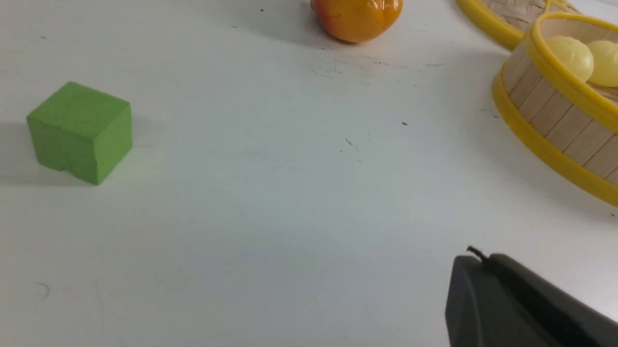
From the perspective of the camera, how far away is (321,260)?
238 millimetres

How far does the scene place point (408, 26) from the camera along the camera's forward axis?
19.02 inches

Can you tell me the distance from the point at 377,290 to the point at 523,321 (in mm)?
151

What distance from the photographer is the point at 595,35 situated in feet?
1.528

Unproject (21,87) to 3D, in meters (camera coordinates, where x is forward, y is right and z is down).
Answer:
(0.266, -0.176, -0.056)

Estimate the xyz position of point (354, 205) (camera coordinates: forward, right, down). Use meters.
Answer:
(0.274, 0.027, 0.016)

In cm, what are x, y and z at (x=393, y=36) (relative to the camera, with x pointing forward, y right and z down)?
(45.5, 8.5, -14.9)

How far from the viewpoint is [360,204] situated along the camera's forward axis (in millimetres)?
276

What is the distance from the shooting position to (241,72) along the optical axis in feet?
1.110

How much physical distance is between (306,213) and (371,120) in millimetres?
117

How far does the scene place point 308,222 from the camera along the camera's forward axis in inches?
10.00

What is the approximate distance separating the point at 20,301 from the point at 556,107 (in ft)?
1.242

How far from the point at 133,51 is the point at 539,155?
0.335 m

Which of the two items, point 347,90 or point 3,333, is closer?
point 3,333

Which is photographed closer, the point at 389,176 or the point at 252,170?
the point at 252,170

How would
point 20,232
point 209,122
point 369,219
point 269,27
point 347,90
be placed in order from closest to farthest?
point 20,232 → point 369,219 → point 209,122 → point 347,90 → point 269,27

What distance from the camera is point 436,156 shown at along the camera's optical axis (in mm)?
333

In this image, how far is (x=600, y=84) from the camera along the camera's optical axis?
433 mm

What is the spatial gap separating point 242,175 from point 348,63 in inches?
7.07

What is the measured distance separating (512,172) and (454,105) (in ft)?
0.271

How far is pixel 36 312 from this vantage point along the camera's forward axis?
0.596 feet

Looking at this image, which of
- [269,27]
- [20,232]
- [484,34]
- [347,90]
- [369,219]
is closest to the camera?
[20,232]

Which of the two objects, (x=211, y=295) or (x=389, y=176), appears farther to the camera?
(x=389, y=176)
